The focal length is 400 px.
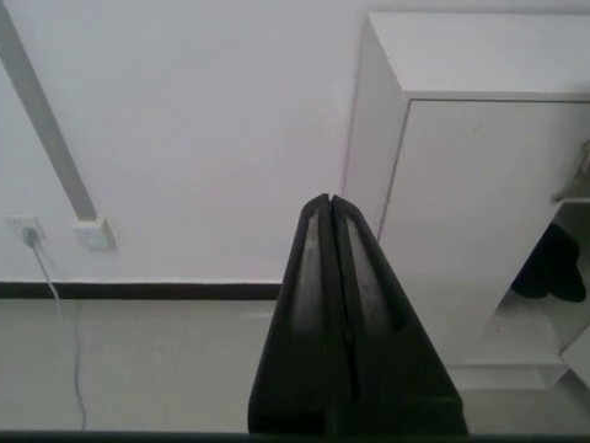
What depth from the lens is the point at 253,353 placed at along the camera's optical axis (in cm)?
95.9

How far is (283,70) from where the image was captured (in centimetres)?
65.2

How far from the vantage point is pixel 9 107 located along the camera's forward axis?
2.253 feet

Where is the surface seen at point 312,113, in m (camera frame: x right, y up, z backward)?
(0.031, 0.186, -0.703)

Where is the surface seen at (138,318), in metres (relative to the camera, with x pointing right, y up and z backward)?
(-0.404, -0.249, -1.041)

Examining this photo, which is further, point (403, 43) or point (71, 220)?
point (71, 220)

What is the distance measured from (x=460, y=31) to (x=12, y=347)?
1153 mm

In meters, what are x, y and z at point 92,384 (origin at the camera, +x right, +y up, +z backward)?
(-0.465, -0.375, -0.922)

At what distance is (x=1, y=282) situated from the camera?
3.378ft

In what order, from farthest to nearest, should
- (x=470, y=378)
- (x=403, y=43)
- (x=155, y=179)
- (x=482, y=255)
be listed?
(x=470, y=378) → (x=155, y=179) → (x=482, y=255) → (x=403, y=43)

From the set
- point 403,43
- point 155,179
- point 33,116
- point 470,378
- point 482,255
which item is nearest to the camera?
point 403,43

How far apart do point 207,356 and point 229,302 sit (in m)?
0.158

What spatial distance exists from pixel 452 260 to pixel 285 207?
0.385 meters

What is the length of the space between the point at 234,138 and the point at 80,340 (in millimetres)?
665

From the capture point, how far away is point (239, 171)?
0.793 metres

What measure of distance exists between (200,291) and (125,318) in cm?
20.3

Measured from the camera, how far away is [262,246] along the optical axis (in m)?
0.950

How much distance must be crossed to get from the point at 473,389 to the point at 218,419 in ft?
1.955

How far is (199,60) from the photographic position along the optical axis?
0.638 meters

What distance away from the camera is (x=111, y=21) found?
23.45 inches

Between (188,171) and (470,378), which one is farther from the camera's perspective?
(470,378)

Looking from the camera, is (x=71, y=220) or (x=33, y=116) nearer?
(x=33, y=116)

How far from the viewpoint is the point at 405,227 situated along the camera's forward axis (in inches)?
20.44
